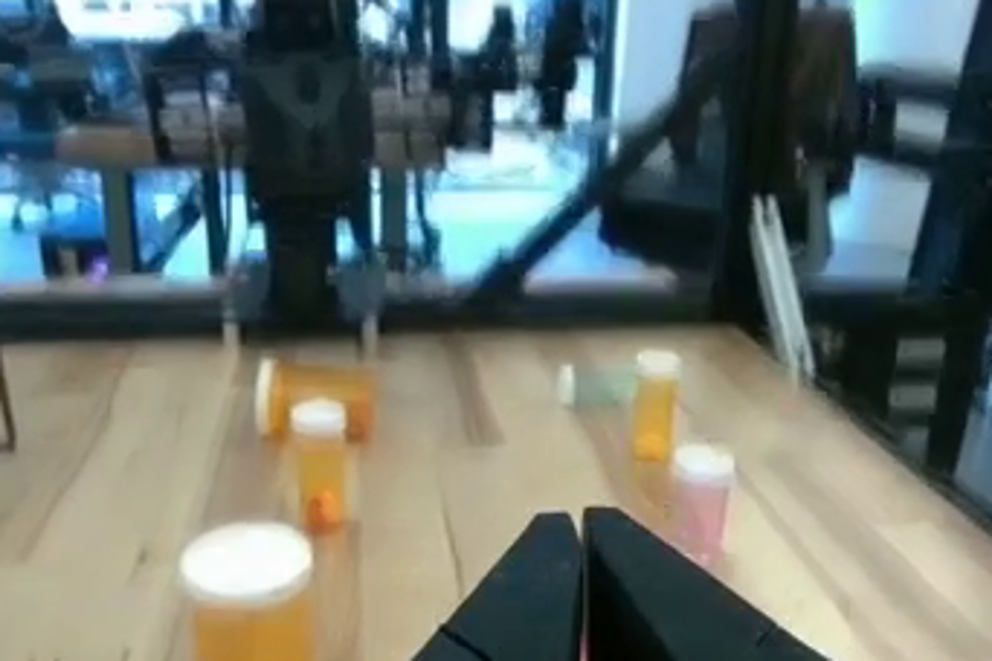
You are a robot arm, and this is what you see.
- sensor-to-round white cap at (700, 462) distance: 41.7 cm
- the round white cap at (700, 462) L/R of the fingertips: Right
